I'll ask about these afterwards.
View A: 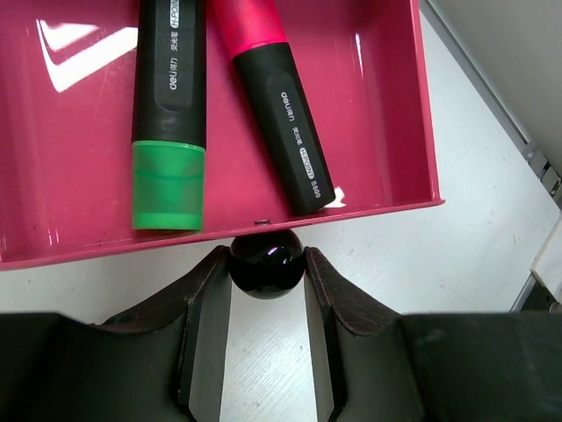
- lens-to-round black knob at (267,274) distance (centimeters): 13
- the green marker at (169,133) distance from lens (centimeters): 12
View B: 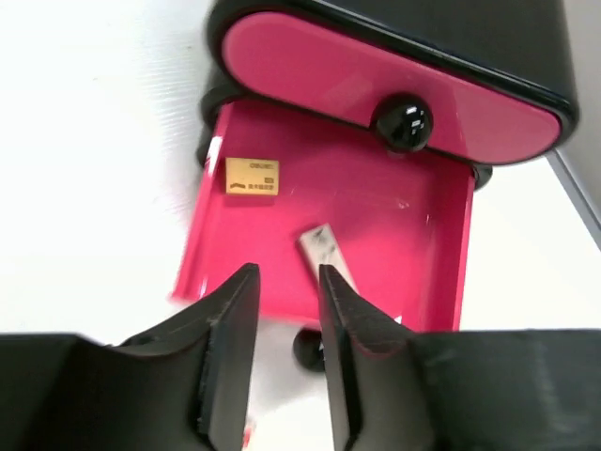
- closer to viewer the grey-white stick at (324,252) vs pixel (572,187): grey-white stick at (324,252)
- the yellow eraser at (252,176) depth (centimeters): 22
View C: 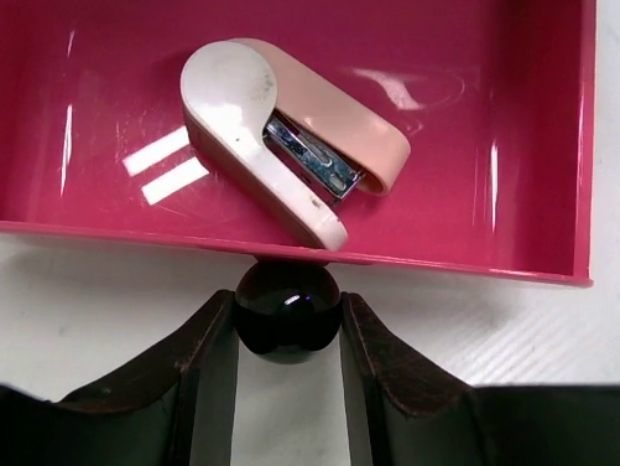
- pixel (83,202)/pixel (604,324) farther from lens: pixel (604,324)
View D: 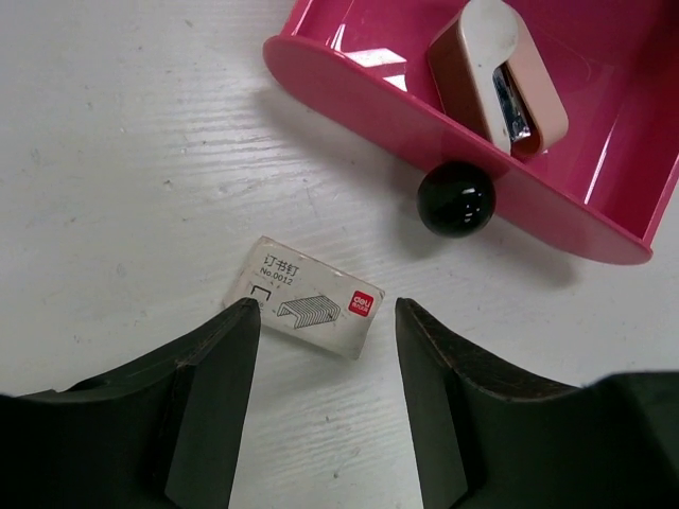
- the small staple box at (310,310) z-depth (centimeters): 17
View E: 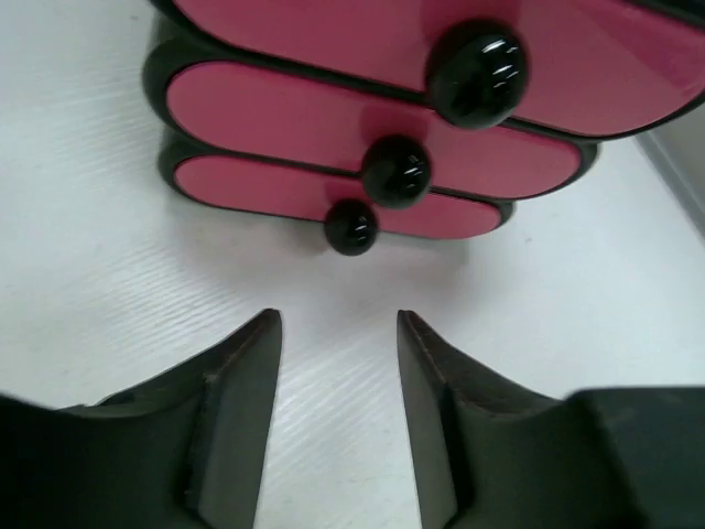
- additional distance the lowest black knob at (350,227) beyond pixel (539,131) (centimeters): 5
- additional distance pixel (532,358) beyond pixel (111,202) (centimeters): 6
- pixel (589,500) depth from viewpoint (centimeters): 3
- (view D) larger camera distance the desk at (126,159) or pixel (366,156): pixel (366,156)
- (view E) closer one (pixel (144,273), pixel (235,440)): pixel (235,440)
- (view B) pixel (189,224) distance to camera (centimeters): 28
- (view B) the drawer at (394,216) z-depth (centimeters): 26
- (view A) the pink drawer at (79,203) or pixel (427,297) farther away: pixel (427,297)
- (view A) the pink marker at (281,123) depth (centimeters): 15
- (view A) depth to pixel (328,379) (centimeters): 8
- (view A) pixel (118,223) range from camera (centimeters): 14
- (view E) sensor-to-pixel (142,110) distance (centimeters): 24
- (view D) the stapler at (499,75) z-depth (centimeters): 16
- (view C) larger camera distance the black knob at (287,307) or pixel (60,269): pixel (60,269)
